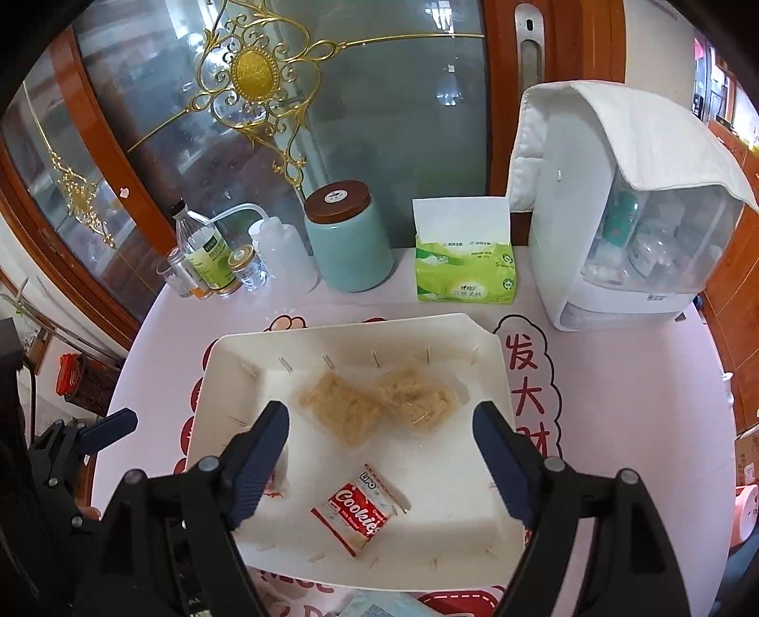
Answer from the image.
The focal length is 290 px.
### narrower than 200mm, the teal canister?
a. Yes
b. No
a

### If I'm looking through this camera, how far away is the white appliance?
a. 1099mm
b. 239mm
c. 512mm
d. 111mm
b

